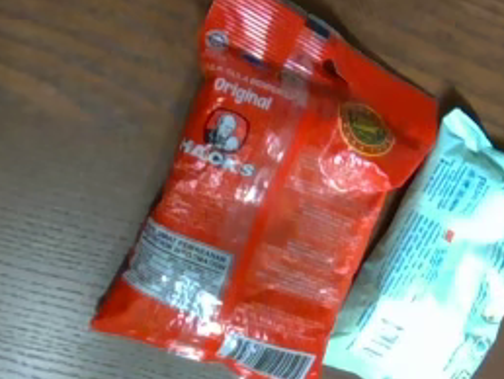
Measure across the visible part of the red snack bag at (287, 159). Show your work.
Actual size ≈ 15.1 cm
Edges: (210, 361), (337, 33)
Size in pixels = √((337 − 210)² + (361 − 33)²) = 352 px
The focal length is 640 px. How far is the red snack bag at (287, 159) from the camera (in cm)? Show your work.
Distance = focal length × actual size ÷ size in pixels = 640 × 15.1 ÷ 352 = 27.5 cm
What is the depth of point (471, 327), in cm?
29.1
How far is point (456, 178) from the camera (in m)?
0.280
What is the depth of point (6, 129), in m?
0.282
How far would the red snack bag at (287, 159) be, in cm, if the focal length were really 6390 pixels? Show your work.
Distance = focal length × actual size ÷ size in pixels = 6390 × 15.1 ÷ 352 = 274.1 cm
